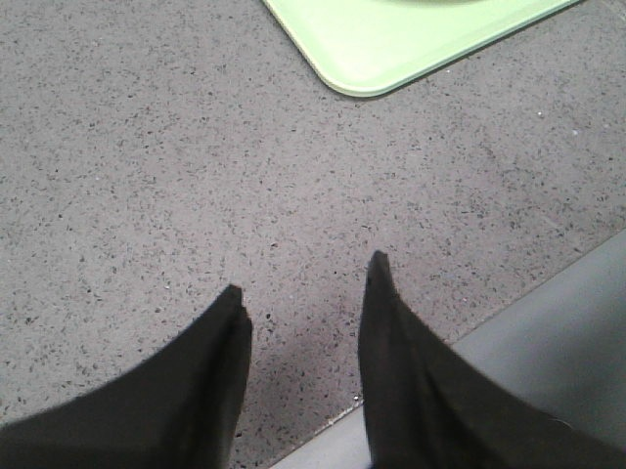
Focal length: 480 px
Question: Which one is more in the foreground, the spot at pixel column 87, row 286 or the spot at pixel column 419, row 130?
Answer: the spot at pixel column 87, row 286

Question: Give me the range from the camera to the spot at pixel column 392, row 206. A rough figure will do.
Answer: 29 cm

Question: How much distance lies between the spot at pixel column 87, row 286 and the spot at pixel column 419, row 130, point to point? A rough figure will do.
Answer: 22 cm

